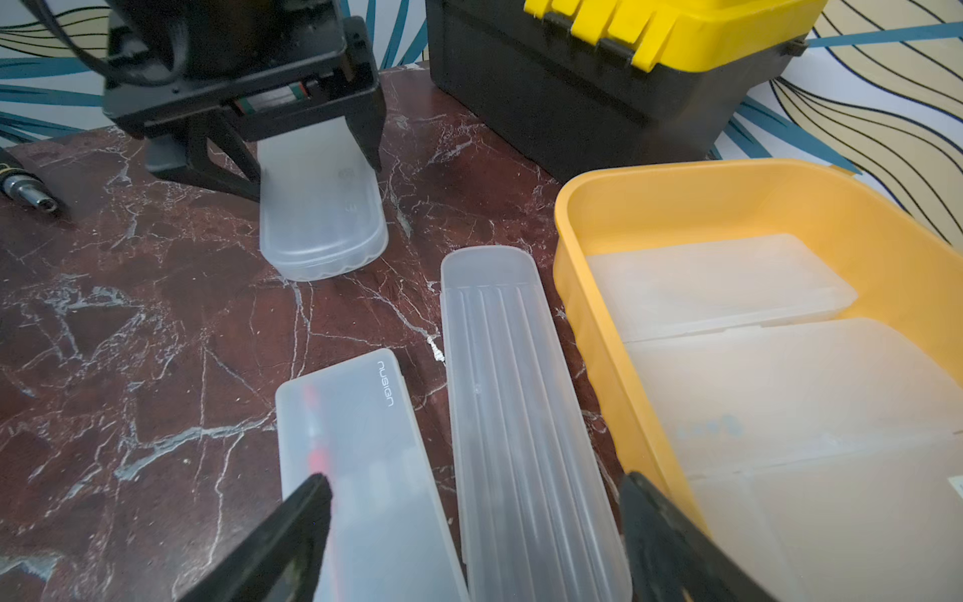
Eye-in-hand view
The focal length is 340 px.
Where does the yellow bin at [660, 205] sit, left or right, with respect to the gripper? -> right
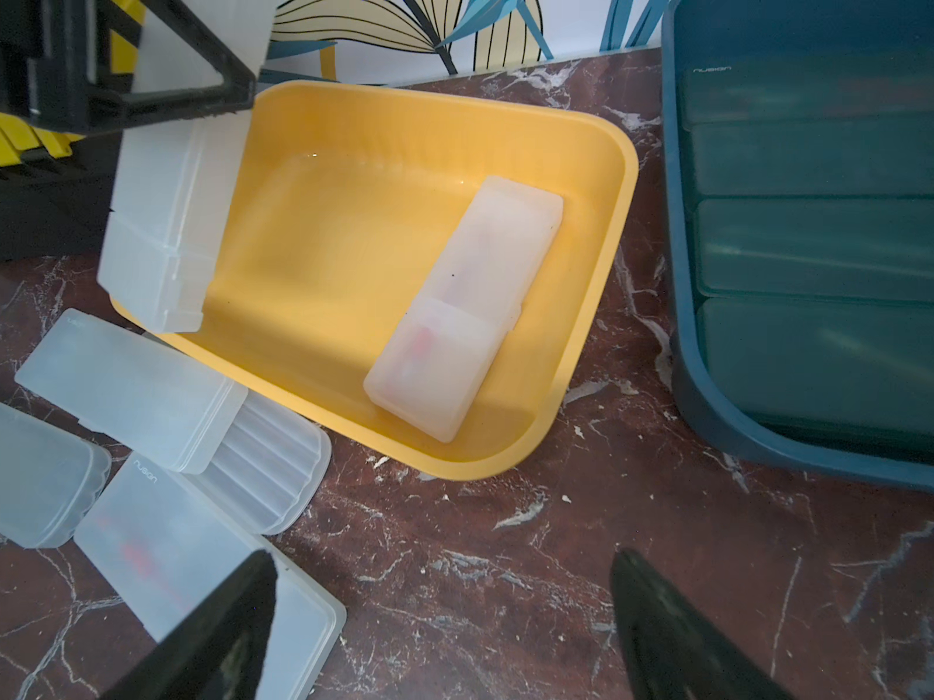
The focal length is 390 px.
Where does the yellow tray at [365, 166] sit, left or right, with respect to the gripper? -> left
